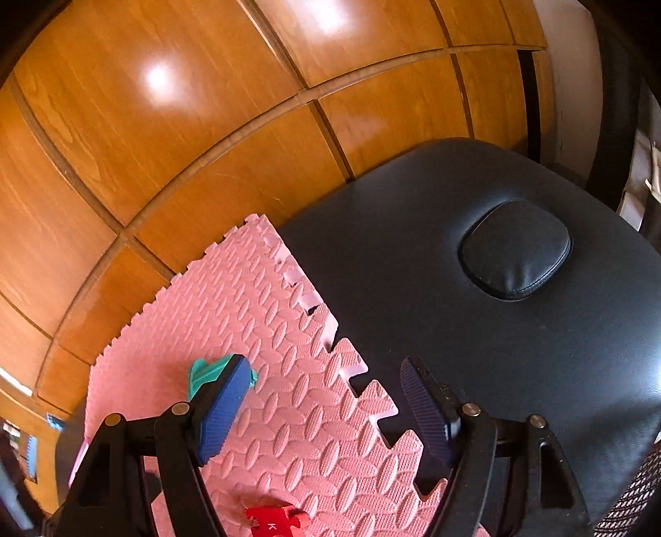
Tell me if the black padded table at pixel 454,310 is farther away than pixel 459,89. No.
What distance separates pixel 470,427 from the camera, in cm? 6.3cm.
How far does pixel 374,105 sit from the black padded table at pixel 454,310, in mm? 391mm.
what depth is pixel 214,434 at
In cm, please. 6.9cm.
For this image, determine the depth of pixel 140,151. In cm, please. 26.8cm.
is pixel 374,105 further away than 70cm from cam No.
